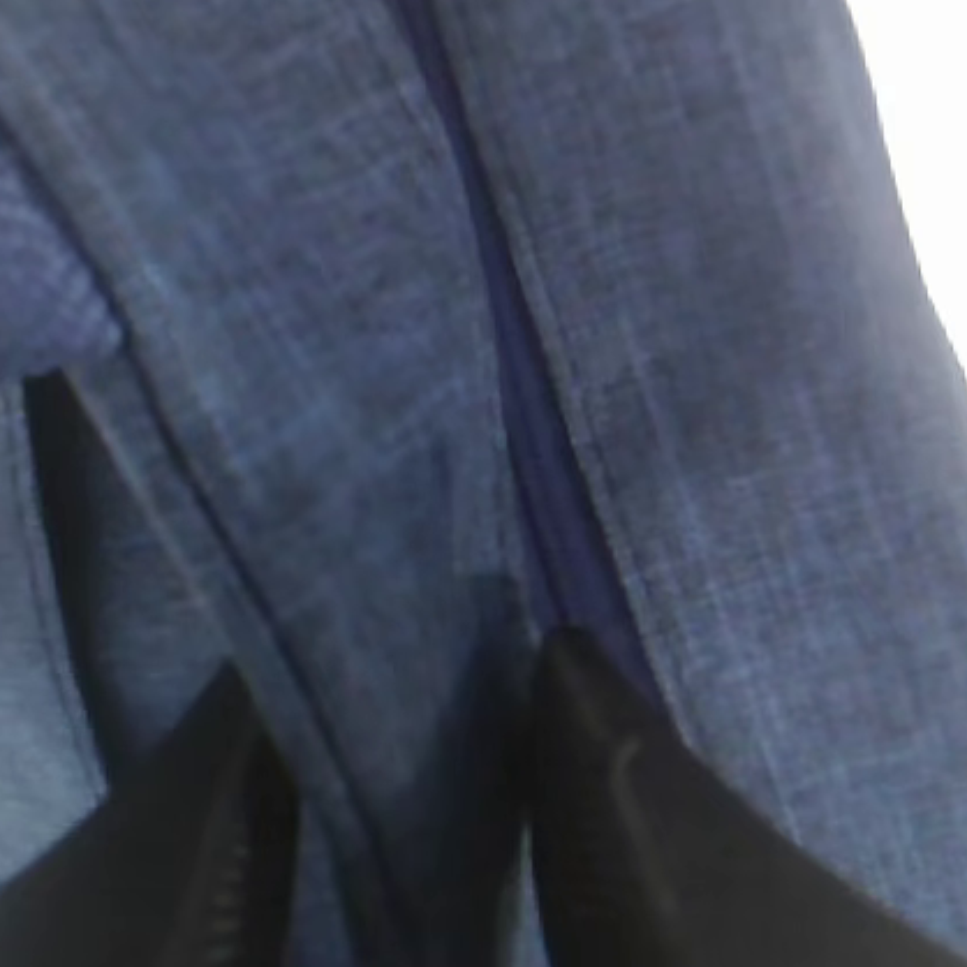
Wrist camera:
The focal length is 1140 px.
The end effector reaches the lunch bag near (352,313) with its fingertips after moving 0.3in left, 1.9in up and 0.2in back.
